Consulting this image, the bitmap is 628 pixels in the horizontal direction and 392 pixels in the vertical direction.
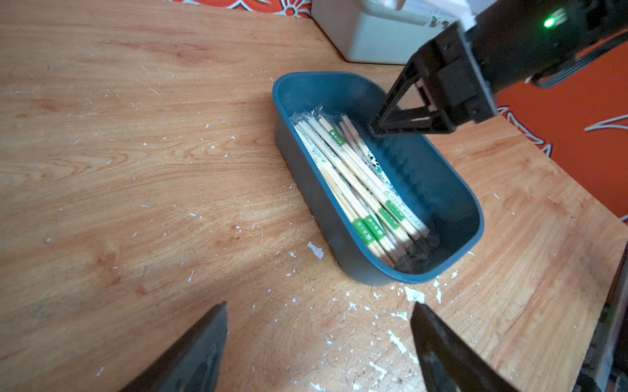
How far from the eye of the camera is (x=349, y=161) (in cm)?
28.8

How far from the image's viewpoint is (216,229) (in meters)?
0.20

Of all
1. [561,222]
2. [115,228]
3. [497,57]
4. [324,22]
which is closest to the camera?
[497,57]

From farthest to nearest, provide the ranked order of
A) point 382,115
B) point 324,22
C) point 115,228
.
point 324,22 > point 382,115 > point 115,228

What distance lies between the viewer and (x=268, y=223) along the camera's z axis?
22.2cm

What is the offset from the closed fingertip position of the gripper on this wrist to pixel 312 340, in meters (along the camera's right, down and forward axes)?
(-0.003, 0.064, 0.084)

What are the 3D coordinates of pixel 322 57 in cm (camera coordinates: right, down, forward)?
(1.2, -24.9, 43.8)

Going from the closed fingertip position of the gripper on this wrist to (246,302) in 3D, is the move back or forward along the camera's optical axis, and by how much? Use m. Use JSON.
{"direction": "forward", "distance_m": 0.085}

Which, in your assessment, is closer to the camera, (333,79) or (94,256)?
(94,256)

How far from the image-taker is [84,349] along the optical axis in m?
0.14

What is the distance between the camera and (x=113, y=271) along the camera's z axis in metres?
0.17

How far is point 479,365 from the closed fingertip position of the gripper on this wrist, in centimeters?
5.7

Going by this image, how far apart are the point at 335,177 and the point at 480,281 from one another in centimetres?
20.9

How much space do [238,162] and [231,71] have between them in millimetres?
168

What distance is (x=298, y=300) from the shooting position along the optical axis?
192 millimetres

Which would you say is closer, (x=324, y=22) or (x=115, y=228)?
(x=115, y=228)

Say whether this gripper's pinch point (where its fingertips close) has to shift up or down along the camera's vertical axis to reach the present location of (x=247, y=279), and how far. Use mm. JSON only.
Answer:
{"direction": "down", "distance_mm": 21}

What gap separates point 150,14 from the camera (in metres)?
0.35

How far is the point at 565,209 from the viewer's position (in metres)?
0.41

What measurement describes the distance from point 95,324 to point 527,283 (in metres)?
0.44

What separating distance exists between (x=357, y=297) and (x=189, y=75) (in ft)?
1.11

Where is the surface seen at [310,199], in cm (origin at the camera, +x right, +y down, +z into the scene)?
(-0.6, 0.9, 23.2)

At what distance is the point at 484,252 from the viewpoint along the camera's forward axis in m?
0.29

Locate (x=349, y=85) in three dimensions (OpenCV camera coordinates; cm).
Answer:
(4.6, -13.8, 30.7)

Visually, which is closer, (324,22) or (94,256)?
(94,256)

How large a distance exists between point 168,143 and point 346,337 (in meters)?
0.25

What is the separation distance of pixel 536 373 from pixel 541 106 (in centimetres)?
58.0
